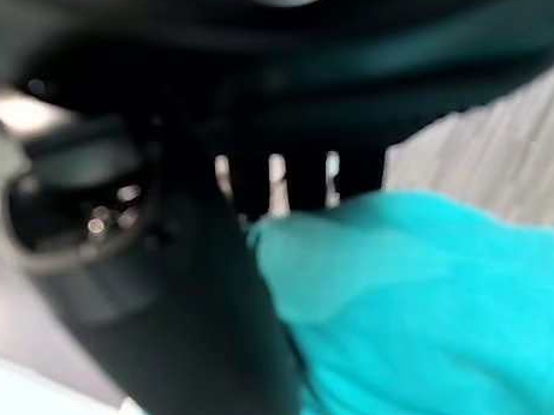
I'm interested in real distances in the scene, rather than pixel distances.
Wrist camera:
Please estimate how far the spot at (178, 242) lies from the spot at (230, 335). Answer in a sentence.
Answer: The estimated distance from the spot at (230, 335) to the spot at (178, 242) is 23 millimeters.
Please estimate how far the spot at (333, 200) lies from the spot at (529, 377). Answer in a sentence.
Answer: The estimated distance from the spot at (529, 377) to the spot at (333, 200) is 74 millimeters.
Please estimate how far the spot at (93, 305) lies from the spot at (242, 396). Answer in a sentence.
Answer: The estimated distance from the spot at (242, 396) to the spot at (93, 305) is 38 millimeters.
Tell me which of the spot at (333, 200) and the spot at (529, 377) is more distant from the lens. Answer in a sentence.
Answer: Of the spot at (333, 200) and the spot at (529, 377), the more remote from the camera is the spot at (333, 200).
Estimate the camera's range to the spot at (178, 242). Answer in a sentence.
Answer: The camera's distance to the spot at (178, 242) comes out to 62 millimeters.
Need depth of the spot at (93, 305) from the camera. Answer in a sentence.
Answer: The distance from the camera to the spot at (93, 305) is 62 millimeters.
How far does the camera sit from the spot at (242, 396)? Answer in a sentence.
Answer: The image puts the spot at (242, 396) at a depth of 80 millimeters.
